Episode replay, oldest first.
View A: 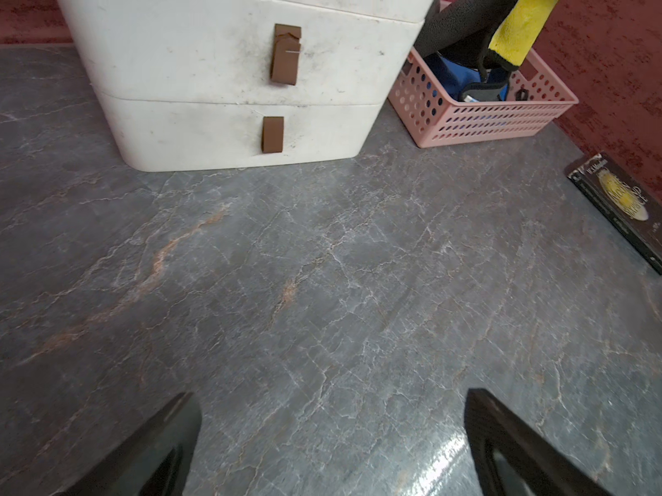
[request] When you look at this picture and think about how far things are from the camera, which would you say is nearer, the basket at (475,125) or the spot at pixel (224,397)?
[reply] spot at pixel (224,397)
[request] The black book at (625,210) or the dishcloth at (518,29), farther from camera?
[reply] black book
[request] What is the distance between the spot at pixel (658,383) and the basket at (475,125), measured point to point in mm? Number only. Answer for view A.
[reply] 401
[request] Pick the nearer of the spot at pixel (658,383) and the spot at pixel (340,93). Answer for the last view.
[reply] spot at pixel (340,93)
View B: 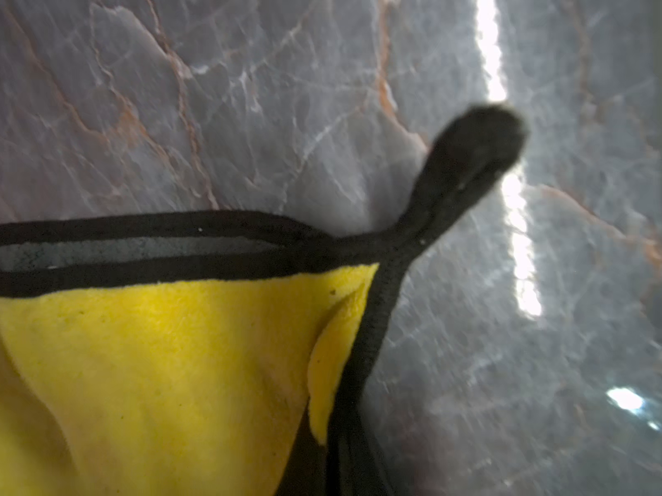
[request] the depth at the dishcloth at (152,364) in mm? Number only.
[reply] 109
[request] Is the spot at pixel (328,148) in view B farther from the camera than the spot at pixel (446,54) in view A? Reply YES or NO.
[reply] NO
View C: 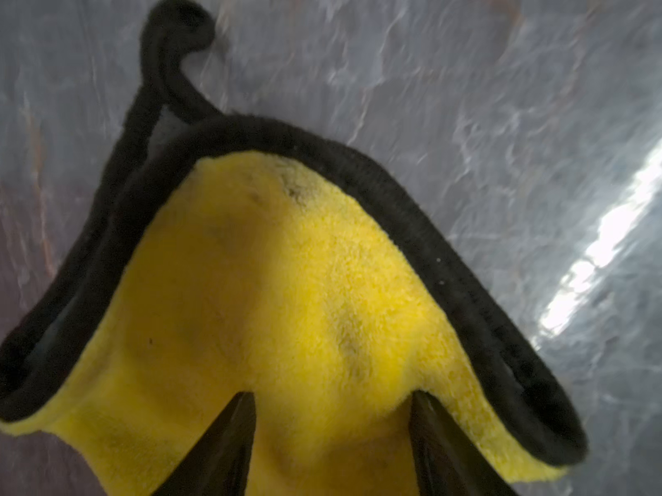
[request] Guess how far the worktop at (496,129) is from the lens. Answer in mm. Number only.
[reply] 79
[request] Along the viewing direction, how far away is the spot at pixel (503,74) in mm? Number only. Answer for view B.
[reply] 72
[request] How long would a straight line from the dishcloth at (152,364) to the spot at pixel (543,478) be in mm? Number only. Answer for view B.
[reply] 143
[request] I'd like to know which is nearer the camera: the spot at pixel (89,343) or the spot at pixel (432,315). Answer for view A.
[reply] spot at pixel (89,343)
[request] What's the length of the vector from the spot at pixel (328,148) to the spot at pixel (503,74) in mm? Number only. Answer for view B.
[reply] 50
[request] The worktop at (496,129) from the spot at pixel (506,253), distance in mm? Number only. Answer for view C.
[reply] 35
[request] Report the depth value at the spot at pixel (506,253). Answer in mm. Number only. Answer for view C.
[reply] 84
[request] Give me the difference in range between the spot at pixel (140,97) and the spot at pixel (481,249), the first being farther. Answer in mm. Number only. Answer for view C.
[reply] 24
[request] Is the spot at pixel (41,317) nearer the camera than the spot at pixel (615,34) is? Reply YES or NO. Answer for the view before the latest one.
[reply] NO
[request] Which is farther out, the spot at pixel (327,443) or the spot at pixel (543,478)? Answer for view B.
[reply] spot at pixel (543,478)
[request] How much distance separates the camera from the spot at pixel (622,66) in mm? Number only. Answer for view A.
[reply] 550
